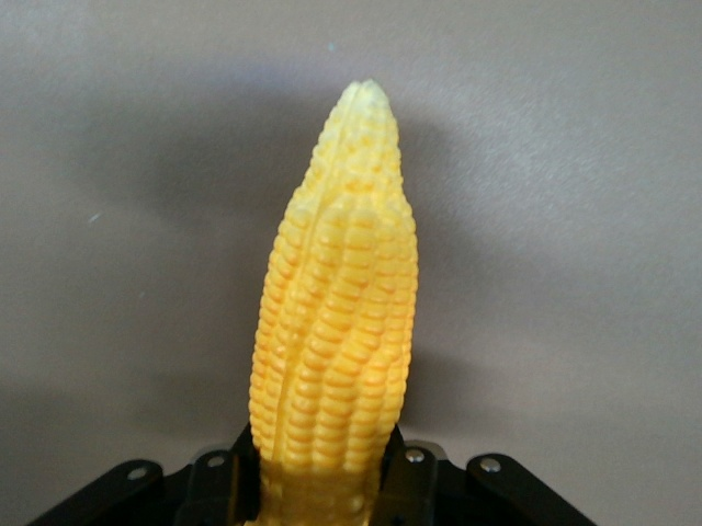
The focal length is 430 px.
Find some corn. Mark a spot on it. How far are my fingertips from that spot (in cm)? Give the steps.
Where the fingertips would meet: pixel (325, 419), depth ≈ 16.4 cm
Corn: pixel (340, 285), depth ≈ 10.0 cm
Forward = object depth − fingertip depth = 10.0 − 16.4 = -6.4 cm
Right of the fingertips ≈ 0.8 cm
Down from the fingertips ≈ -5.5 cm
Straight-line distance = √(forward² + right² + down²) = √((-6.4)² + 0.8² + (-5.5)²) = 8.5 cm
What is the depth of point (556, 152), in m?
0.132
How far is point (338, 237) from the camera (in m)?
0.099
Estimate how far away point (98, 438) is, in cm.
16.8
